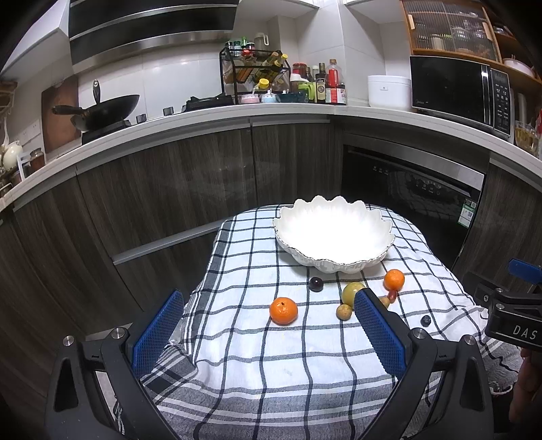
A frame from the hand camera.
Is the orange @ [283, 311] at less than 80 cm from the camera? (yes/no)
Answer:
yes
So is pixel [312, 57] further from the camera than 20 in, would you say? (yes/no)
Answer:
yes
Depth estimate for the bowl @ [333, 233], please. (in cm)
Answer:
I'd say 52.8 cm.
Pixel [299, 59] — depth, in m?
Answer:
Estimated at 0.937 m.
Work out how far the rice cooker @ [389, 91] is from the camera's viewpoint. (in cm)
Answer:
It's about 66.2 cm away.
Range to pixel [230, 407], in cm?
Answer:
Roughly 18.9 cm.
